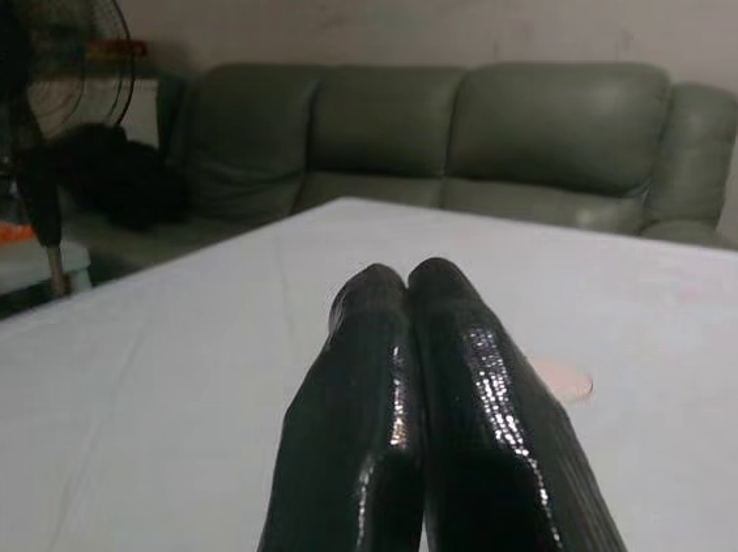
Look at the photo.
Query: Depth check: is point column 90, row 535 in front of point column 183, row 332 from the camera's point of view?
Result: yes
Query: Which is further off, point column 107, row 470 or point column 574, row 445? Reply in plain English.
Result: Point column 107, row 470 is further.
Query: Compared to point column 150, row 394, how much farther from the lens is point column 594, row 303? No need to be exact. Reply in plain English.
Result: It's 15 cm deeper.
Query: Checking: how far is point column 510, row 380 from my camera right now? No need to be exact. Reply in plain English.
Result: It's roughly 7 cm from the lens.
